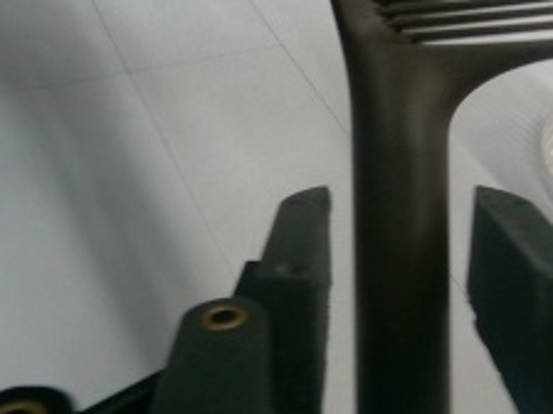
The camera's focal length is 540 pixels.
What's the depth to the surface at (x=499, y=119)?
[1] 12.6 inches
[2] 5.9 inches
1

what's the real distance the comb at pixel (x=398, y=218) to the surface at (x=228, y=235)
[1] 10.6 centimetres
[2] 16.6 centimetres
2

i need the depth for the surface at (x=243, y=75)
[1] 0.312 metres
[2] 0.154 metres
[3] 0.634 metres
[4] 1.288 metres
1

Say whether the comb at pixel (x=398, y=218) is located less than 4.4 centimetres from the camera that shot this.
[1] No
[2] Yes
1

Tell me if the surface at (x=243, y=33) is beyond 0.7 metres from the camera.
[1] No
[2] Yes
1

